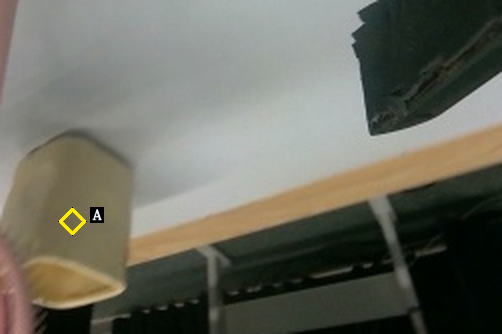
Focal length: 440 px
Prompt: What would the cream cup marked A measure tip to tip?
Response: 145 mm

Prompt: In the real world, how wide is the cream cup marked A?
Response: 98 mm

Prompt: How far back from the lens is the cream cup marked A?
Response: 304 mm

